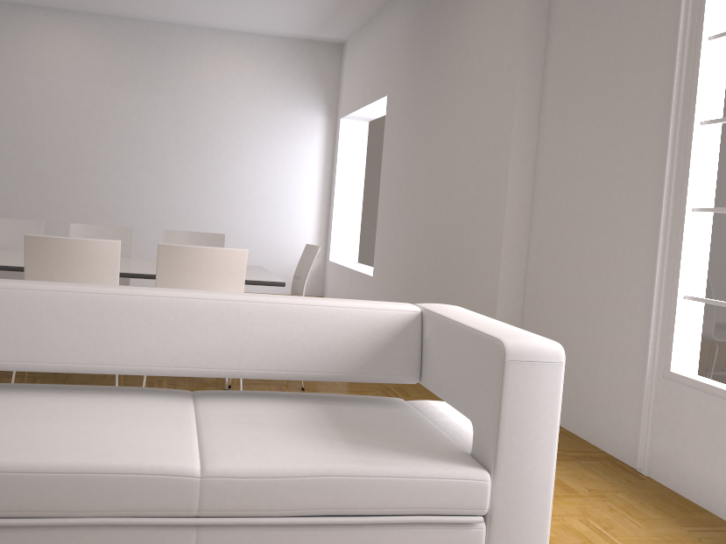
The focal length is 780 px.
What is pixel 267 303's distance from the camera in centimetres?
253

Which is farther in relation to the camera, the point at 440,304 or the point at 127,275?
the point at 127,275

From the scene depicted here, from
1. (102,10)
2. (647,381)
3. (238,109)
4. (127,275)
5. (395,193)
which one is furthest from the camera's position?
(238,109)

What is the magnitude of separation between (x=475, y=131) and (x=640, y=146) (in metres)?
1.84

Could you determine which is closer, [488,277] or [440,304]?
[440,304]

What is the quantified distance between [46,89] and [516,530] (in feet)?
30.6

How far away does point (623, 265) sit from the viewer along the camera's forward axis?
4144mm

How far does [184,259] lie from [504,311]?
225cm

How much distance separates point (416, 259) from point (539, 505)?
488cm

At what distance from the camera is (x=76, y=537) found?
5.92 ft

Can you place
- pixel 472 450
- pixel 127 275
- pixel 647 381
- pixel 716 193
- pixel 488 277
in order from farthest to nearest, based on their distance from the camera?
pixel 488 277 → pixel 127 275 → pixel 647 381 → pixel 716 193 → pixel 472 450

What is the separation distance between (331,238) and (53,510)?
348 inches

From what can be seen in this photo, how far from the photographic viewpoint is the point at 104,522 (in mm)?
1807

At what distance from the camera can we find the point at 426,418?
252cm

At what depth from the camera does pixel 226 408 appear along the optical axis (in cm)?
238

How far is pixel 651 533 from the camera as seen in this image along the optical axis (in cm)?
312

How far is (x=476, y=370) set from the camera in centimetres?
219

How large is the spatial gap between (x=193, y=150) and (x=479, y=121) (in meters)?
5.52

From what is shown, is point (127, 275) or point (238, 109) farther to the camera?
point (238, 109)

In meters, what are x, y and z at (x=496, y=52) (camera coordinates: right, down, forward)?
(0.94, -1.54, 5.44)

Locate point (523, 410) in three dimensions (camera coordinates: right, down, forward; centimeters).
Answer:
(42, 36, 206)

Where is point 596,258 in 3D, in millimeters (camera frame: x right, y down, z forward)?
(1305, -78, 4396)

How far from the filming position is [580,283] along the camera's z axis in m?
4.55
